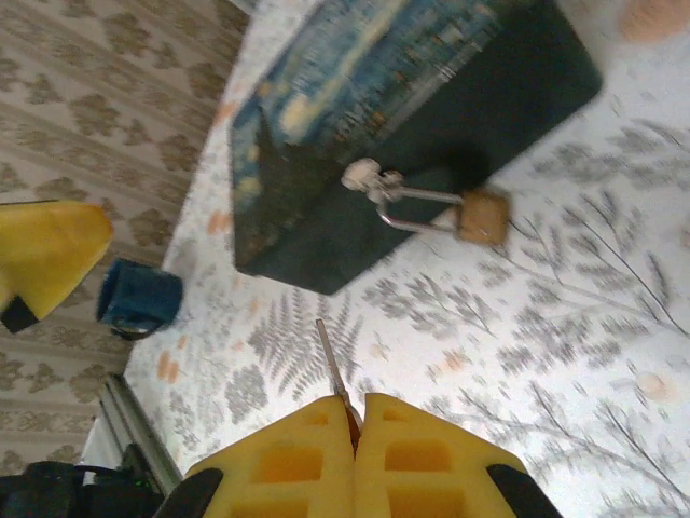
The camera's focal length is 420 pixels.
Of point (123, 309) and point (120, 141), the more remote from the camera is point (120, 141).
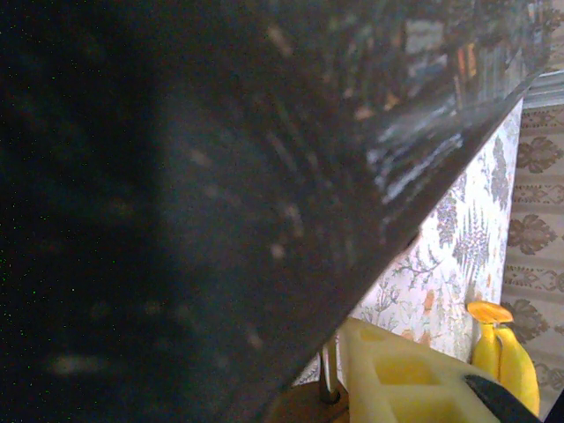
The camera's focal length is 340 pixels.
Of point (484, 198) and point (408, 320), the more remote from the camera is point (484, 198).
